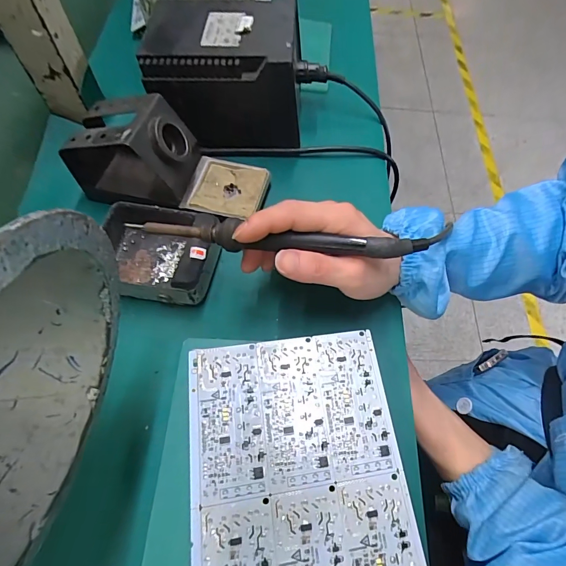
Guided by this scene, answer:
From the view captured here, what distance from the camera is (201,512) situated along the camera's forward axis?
0.212 meters

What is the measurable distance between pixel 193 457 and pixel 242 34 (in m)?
0.365

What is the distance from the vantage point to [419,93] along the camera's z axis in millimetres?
1683

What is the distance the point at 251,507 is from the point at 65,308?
0.158 meters

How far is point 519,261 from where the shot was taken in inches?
12.27

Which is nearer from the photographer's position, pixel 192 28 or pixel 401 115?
pixel 192 28

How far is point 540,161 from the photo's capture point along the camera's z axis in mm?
1515

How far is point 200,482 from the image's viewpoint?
221 mm

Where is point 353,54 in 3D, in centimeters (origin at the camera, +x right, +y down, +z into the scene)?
(20.0, -59.4, 104.2)

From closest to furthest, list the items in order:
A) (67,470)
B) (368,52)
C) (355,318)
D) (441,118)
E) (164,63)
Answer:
(67,470) → (355,318) → (164,63) → (368,52) → (441,118)

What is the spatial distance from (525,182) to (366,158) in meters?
1.512

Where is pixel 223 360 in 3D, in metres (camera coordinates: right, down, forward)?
(-0.041, 0.058, 0.265)

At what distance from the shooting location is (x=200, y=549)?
201 mm

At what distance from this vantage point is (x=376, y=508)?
0.206 meters

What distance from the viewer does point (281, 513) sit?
0.684 feet

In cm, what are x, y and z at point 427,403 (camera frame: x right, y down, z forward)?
(14.0, 11.6, 31.8)

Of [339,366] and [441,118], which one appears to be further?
[441,118]

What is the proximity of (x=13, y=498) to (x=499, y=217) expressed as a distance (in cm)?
39.1

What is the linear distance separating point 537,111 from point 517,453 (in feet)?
6.185

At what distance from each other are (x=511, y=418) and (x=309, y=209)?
319 mm

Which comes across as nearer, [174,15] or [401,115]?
[174,15]

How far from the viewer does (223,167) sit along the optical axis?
39.2cm

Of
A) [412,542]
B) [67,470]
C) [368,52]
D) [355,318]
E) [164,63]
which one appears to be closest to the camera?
[412,542]
